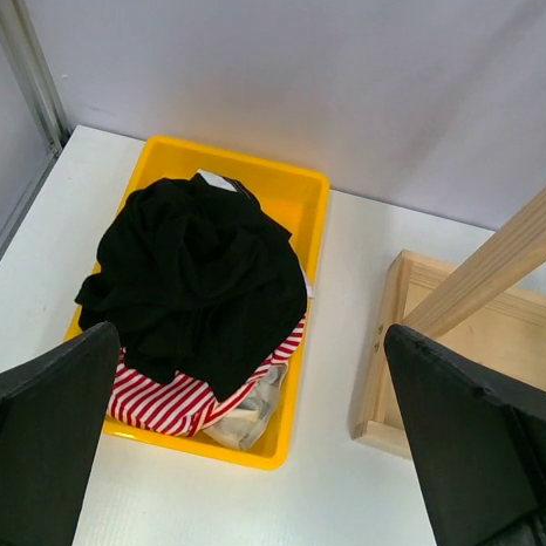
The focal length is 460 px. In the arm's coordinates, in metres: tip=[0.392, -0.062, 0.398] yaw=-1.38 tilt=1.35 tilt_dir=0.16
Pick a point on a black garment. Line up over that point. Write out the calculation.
Black garment: at (198, 285)
Going straight down, the gripper lands at: (215, 451)
Offset right in the picture ≈ -0.025 m
Offset up in the picture ≈ 0.117 m
Picture right, in the arm's axes = (cos(yaw), sin(yaw)) = (cos(-1.38), sin(-1.38)) = (0.190, -0.982)
Picture up, in the arm's axes = (-sin(yaw), cos(yaw)) = (0.982, 0.190)
Move = offset right × picture right + offset up × picture up = -0.025 × (0.190, -0.982) + 0.117 × (0.982, 0.190) = (0.110, 0.047) m
New position = tip + move = (0.392, -0.062) + (0.110, 0.047) = (0.502, -0.015) m
Distance to move = √(0.110² + 0.047²) = 0.120 m
Lined up before the move (within 0.02 m)? 0.120 ≥ 0.02, so no
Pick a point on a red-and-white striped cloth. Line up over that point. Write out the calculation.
Red-and-white striped cloth: at (183, 405)
Going straight down, the gripper lands at: (215, 451)
Offset right in the picture ≈ -0.033 m
Offset up in the picture ≈ 0.034 m
Picture right, in the arm's axes = (cos(yaw), sin(yaw)) = (cos(-1.38), sin(-1.38)) = (0.190, -0.982)
Picture up, in the arm's axes = (-sin(yaw), cos(yaw)) = (0.982, 0.190)
Move = offset right × picture right + offset up × picture up = -0.033 × (0.190, -0.982) + 0.034 × (0.982, 0.190) = (0.027, 0.039) m
New position = tip + move = (0.392, -0.062) + (0.027, 0.039) = (0.419, -0.023) m
Distance to move = √(0.027² + 0.039²) = 0.047 m
Lined up before the move (within 0.02 m)? 0.047 ≥ 0.02, so no
